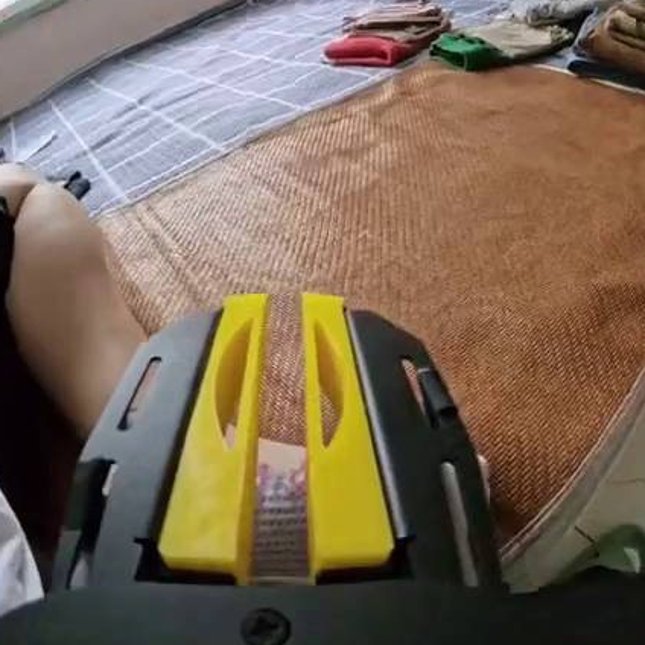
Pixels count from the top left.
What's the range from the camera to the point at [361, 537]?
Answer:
6.4 centimetres
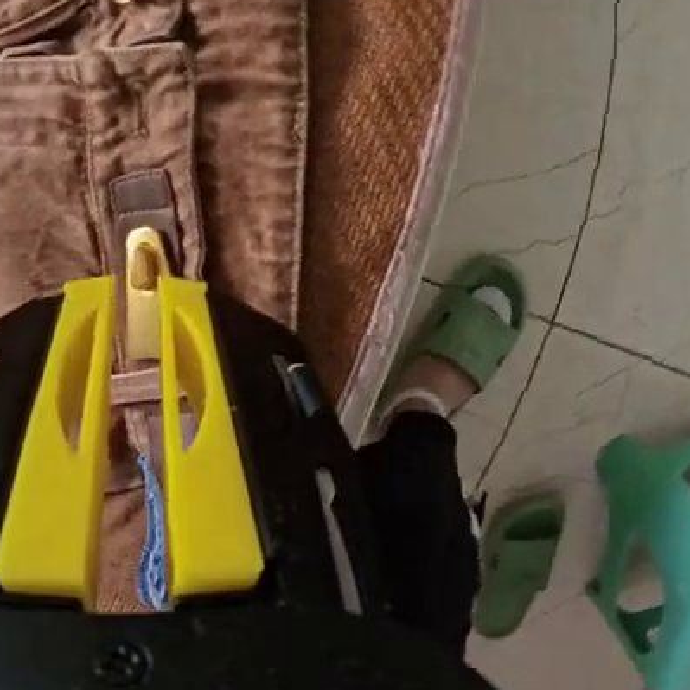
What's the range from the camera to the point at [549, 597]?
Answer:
102.5 centimetres
